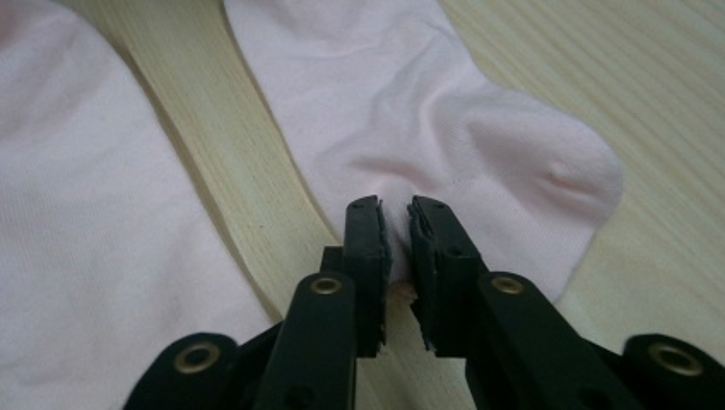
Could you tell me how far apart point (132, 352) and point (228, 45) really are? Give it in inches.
4.4 inches.
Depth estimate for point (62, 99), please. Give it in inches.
4.9 inches.
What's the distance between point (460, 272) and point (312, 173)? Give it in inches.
2.2 inches.
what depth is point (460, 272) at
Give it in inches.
2.8 inches.
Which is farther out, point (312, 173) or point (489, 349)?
Point (312, 173).
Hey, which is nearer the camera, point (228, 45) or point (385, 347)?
Point (385, 347).
